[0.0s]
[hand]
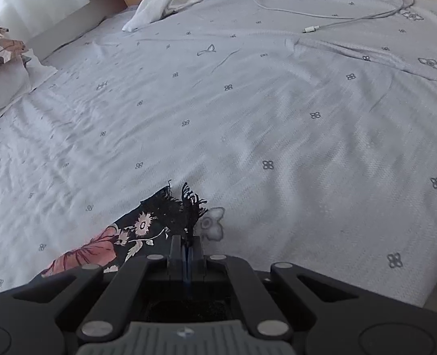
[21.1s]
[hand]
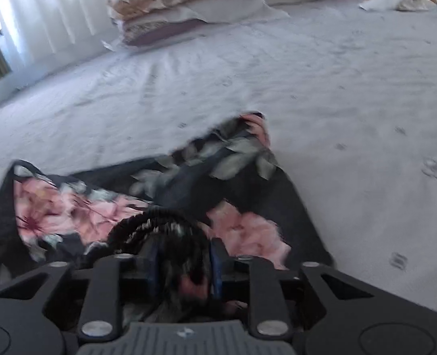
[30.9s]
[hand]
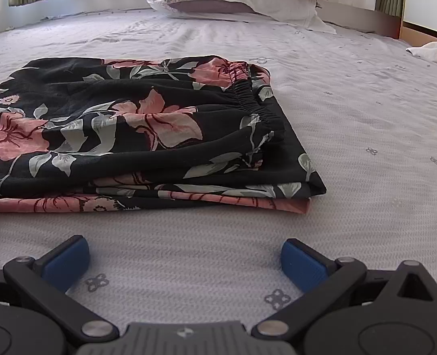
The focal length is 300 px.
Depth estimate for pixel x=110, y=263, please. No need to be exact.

13 cm

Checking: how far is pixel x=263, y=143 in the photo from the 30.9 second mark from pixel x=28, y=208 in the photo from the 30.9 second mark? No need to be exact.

15 cm

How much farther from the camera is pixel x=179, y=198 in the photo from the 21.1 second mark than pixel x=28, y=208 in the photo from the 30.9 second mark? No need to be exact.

9 cm

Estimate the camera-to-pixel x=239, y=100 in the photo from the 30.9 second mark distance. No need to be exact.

25 cm

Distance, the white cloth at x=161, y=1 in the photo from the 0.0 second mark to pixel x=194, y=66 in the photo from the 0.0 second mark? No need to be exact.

54 cm

